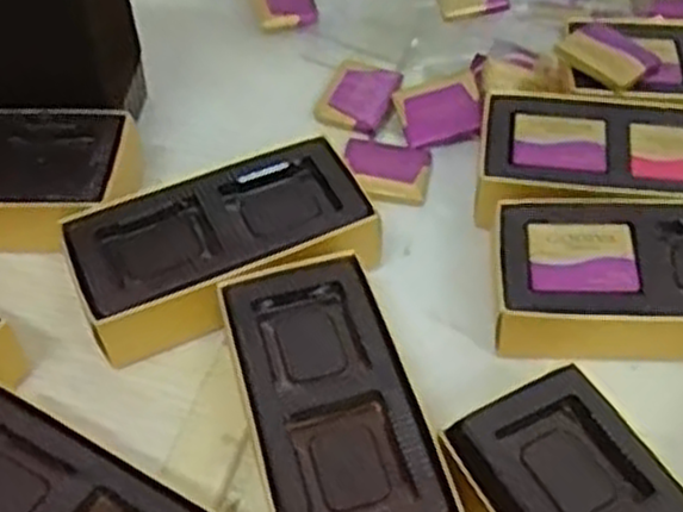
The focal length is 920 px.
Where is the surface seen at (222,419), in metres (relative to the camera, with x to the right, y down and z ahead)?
(-0.044, 0.060, 0.341)

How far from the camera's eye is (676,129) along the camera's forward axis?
386 mm

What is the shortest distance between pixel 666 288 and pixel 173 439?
0.189 meters

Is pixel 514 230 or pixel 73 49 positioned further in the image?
pixel 73 49

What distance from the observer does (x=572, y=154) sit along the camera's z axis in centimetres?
38.0

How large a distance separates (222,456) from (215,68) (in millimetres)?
218

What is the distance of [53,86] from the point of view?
0.400m

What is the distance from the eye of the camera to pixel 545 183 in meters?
0.368

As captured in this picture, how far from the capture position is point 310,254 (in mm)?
347

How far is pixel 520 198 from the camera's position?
0.362m

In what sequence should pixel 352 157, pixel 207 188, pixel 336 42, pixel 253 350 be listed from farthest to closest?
pixel 336 42, pixel 352 157, pixel 207 188, pixel 253 350

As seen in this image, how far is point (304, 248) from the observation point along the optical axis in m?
0.348

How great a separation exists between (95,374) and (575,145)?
0.215m

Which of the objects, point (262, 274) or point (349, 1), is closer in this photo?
point (262, 274)

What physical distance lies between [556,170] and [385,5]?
0.154 m

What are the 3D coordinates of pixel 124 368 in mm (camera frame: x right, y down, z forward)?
(-83, 43, 357)

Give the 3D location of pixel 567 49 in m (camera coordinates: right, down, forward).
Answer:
(0.103, -0.094, 0.414)

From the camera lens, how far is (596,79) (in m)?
0.404

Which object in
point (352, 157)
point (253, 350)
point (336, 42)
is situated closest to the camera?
point (253, 350)

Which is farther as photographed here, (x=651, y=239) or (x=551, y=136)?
(x=551, y=136)

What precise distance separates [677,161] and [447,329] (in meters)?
0.120

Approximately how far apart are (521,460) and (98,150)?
0.216 m

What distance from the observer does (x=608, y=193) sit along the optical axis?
14.25 inches
